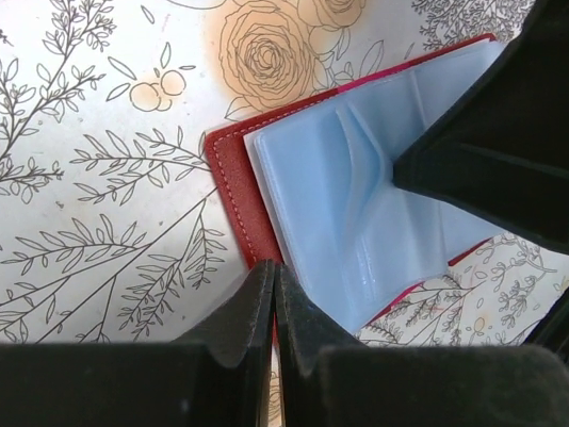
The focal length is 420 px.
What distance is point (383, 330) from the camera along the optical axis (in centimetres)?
20.5

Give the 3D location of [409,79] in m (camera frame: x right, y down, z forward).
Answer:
(0.054, -0.058, 0.180)

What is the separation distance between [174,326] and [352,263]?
0.250 feet

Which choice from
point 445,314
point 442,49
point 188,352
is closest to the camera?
point 188,352

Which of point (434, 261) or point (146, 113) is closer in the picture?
point (146, 113)

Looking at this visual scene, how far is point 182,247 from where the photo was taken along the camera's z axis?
0.486 feet

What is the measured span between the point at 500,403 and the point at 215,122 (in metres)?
0.132

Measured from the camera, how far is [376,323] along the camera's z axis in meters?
0.202

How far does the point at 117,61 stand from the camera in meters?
0.129

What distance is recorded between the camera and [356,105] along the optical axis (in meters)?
0.168

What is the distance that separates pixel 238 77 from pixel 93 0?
0.050m

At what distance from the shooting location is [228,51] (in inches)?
5.75

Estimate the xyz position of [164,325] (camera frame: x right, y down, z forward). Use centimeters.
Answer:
(-4.3, 4.0, 14.9)

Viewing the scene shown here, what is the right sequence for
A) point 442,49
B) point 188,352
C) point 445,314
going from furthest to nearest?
point 445,314 → point 442,49 → point 188,352

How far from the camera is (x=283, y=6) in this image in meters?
0.154

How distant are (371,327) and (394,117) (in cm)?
9.8

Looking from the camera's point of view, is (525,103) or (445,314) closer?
(525,103)

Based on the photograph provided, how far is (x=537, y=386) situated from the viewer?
32 millimetres

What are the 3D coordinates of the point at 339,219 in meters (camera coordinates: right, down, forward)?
(0.022, 0.003, 0.170)

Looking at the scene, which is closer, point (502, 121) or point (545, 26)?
point (545, 26)

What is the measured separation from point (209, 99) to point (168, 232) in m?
0.048

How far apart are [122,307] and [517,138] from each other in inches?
5.55

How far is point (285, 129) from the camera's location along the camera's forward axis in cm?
14.9
